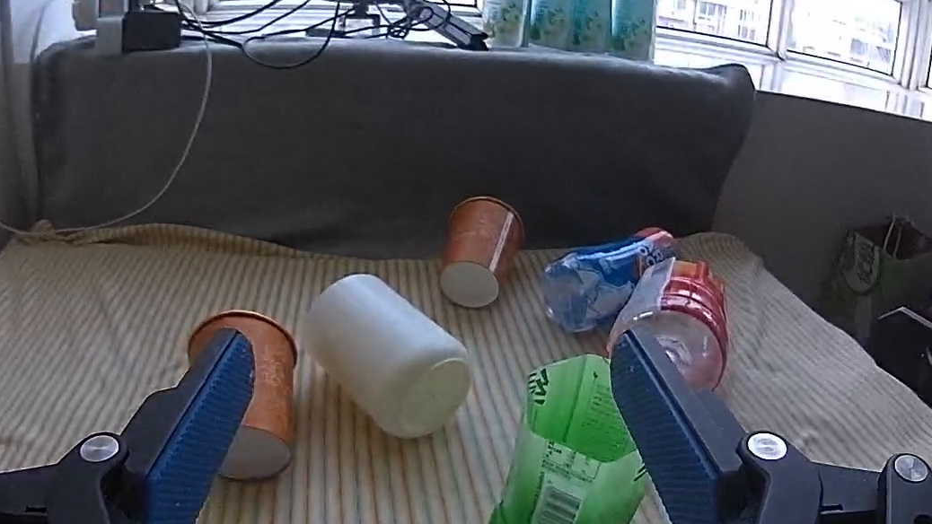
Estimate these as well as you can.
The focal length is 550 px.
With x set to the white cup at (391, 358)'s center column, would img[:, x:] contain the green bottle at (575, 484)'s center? yes
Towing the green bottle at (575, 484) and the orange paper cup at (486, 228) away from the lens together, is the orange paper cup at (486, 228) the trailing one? no
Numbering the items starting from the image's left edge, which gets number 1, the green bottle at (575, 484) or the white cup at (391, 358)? the white cup
